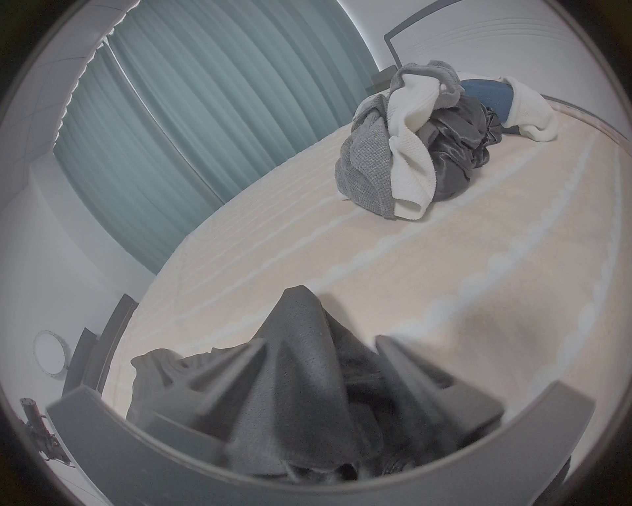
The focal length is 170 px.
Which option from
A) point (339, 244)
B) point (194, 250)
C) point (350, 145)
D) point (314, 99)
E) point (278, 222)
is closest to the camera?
point (339, 244)

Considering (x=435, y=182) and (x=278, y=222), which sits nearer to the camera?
(x=435, y=182)

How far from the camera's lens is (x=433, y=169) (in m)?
0.133

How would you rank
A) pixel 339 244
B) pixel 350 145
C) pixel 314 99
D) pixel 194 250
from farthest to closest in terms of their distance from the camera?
1. pixel 314 99
2. pixel 194 250
3. pixel 350 145
4. pixel 339 244

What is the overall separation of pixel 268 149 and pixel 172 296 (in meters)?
1.268

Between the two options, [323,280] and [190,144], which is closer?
[323,280]

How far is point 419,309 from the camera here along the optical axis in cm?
10.1

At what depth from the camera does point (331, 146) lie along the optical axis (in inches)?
23.44

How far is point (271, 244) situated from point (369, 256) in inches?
6.70

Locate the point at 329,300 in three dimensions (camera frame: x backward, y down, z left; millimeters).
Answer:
(-144, 41, -12)

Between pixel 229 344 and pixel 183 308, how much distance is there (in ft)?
0.723

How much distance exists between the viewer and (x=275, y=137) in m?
1.168

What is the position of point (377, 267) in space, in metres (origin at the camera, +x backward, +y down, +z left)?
(-0.143, 0.012, -0.054)

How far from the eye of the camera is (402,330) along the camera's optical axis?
0.098 metres

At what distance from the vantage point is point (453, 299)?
92mm

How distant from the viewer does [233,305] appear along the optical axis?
0.688 feet

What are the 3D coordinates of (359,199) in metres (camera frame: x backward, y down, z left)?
(-0.198, -0.065, -0.053)

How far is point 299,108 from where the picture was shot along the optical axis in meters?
1.049

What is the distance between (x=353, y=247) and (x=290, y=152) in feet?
4.519

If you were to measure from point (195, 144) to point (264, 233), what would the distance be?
1.448 m

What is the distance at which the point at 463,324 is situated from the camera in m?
0.079

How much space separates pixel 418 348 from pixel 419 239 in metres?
0.092

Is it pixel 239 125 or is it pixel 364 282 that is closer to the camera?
pixel 364 282
